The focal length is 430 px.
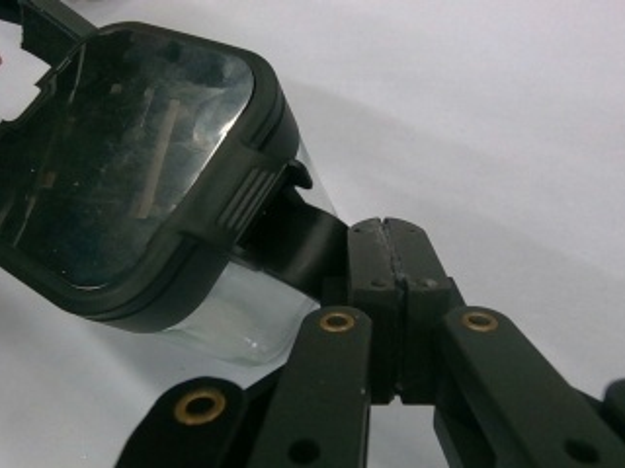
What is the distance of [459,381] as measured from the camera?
6.1cm

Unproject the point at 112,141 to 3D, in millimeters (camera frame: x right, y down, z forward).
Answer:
(-47, -22, 104)

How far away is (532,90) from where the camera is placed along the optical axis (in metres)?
0.182

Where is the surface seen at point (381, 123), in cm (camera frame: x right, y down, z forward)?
(3.3, -5.2, 19.8)

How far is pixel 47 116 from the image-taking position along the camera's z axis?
11.6 centimetres

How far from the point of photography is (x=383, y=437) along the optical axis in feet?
0.460

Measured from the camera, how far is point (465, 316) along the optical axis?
69mm

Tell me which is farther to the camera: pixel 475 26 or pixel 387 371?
pixel 475 26

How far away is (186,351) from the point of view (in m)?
0.176

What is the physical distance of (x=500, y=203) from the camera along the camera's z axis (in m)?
0.164

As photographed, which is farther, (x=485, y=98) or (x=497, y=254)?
(x=485, y=98)

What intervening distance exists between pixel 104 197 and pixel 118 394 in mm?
112

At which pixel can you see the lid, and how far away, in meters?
(114, 158), 0.101 meters

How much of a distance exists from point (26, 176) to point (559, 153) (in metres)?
0.180

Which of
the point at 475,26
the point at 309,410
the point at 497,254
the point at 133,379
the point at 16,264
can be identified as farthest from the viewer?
the point at 475,26

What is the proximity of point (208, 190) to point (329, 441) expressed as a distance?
0.058m

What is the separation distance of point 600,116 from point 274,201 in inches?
6.02

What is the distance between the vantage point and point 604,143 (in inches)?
6.36
